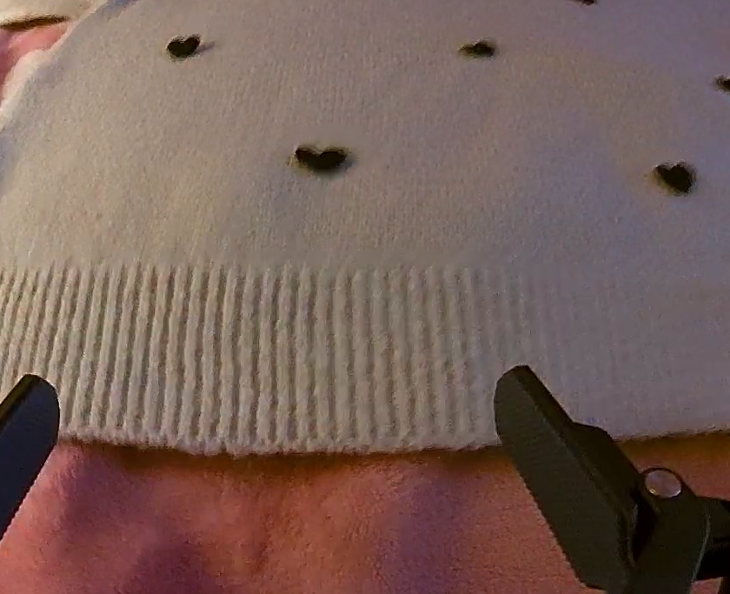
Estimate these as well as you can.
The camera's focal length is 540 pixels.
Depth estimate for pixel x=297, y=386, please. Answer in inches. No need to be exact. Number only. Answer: 6
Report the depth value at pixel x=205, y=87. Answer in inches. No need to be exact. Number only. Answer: 9
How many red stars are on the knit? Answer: None; its shapes are dark hearts.
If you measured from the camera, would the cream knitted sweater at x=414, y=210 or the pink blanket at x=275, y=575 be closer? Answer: pink blanket
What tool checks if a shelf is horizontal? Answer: A spirit level.
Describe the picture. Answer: A cream knitted garment with small dark hearts lies on a fuzzy pink surface, with two dark gripper fingers in front of it.
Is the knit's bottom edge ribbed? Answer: Yes, the bottom edge has a ribbed band.
